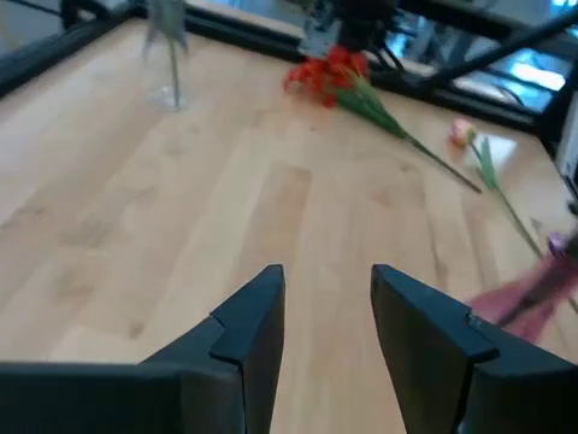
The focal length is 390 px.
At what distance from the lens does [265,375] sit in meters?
0.075

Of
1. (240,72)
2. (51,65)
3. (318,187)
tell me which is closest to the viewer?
(318,187)

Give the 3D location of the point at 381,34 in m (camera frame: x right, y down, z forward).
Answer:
(0.152, -0.301, 0.642)

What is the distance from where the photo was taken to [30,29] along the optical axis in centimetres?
228.9

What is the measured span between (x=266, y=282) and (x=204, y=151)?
37.8 cm

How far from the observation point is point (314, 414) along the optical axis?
266mm

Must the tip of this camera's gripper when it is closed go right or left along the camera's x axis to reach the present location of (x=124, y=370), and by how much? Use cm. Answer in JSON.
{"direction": "left", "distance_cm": 2.6}

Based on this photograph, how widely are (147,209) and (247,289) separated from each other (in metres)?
0.305

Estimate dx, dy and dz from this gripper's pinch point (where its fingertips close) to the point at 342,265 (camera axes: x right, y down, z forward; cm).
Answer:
(4.0, 2.6, 26.0)

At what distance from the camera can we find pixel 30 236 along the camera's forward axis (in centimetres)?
31.8

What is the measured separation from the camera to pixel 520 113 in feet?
2.305

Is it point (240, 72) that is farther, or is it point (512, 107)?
point (512, 107)

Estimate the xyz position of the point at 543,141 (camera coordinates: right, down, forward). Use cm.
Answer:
(44.7, -13.2, 67.6)

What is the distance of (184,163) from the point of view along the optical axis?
1.397 feet

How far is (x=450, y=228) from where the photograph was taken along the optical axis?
44.5cm

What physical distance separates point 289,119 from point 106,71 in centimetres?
25.3

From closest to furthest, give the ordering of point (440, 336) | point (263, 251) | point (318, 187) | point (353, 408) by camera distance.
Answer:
point (440, 336), point (353, 408), point (263, 251), point (318, 187)

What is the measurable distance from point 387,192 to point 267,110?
204 mm

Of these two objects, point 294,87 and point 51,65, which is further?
point 294,87

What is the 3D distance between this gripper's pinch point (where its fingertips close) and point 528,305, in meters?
0.194

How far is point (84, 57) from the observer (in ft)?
1.762

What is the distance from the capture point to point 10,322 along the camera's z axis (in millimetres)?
267

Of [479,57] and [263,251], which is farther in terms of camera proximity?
[479,57]

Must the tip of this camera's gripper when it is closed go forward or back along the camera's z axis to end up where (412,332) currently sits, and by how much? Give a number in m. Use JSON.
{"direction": "back", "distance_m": 0.031}

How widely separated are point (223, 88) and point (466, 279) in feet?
1.326

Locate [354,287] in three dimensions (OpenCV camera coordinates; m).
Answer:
(0.060, 0.064, 0.353)

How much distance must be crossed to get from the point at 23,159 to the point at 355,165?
36.1 centimetres
